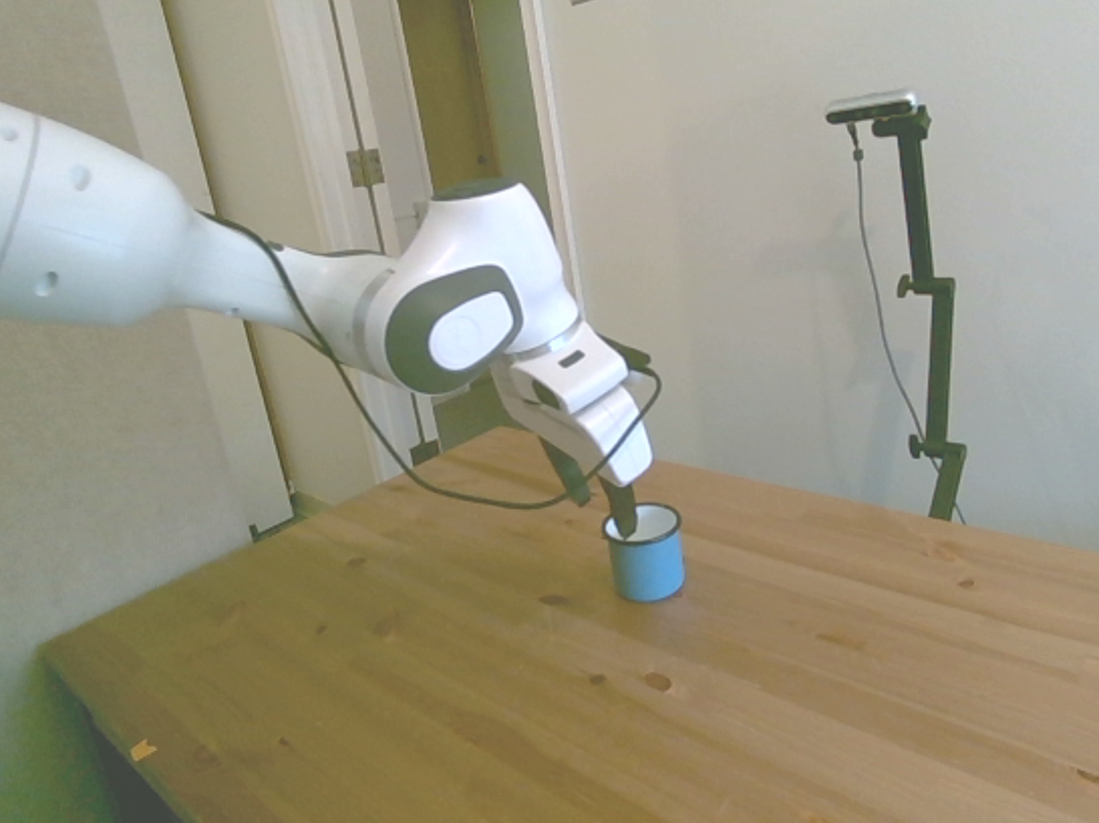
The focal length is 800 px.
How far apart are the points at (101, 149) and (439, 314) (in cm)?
21.3
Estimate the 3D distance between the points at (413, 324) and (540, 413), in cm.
19.6
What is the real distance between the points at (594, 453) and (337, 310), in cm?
23.0
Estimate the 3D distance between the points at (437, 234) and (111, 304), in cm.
21.4
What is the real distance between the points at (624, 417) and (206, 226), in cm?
32.7
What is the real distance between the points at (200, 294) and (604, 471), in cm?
32.7
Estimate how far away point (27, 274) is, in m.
0.39
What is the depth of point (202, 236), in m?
0.53
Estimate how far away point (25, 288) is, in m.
0.40
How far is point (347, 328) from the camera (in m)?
0.59
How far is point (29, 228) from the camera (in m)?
0.38
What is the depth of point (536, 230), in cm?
60.9
